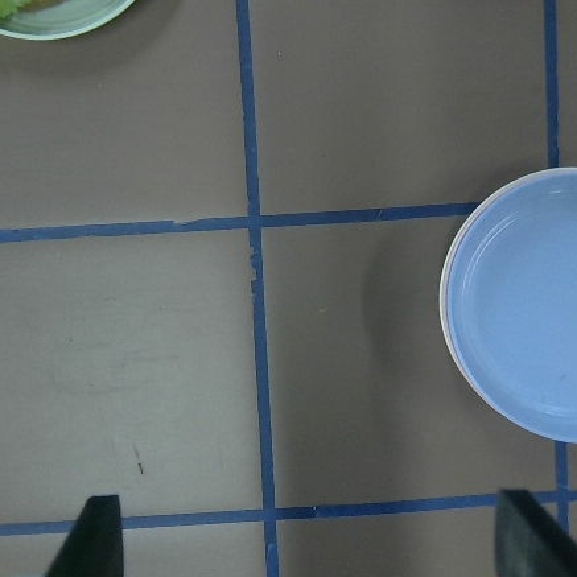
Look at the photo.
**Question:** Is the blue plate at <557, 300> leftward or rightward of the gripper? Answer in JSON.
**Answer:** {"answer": "right"}

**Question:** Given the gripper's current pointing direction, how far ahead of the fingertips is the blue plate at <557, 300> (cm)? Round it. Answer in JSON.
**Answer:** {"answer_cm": 34}

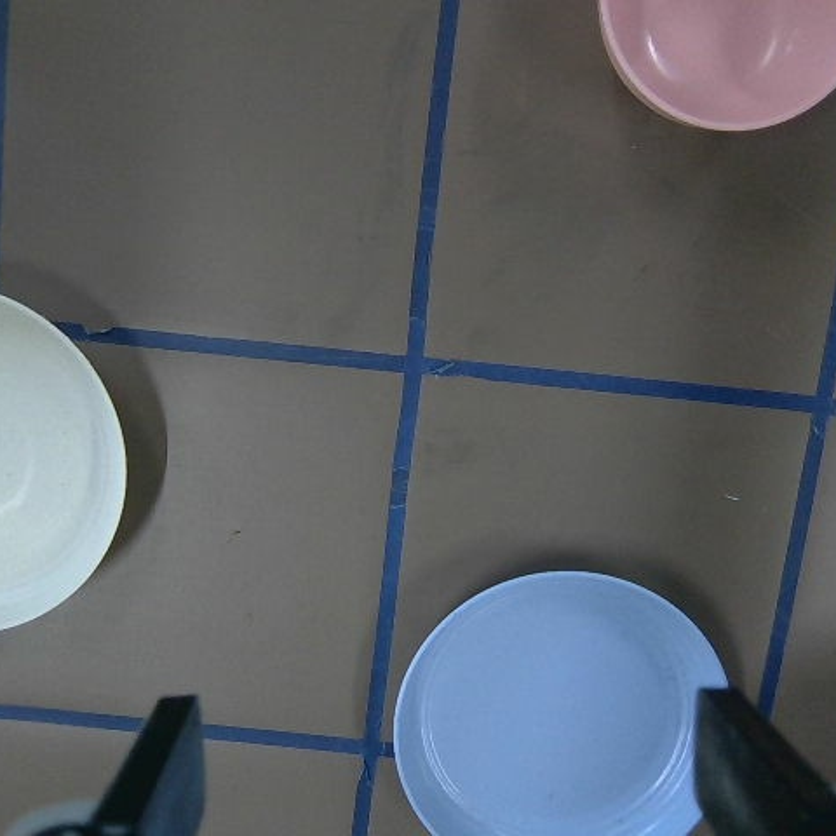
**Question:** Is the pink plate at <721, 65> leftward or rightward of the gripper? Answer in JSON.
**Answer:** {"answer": "right"}

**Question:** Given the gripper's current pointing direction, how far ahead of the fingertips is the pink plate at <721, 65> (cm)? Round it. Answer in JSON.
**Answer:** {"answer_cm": 30}

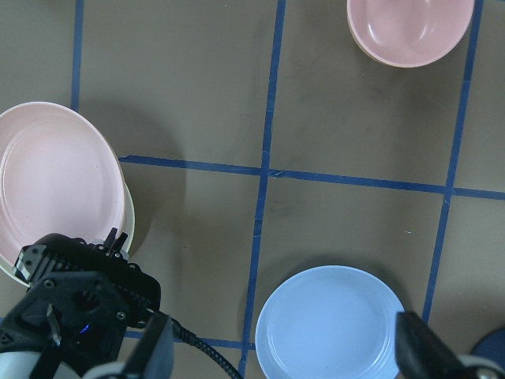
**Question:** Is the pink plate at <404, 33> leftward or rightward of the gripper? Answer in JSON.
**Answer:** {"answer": "right"}

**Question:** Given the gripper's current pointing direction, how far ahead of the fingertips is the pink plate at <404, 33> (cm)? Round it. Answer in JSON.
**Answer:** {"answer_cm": 30}

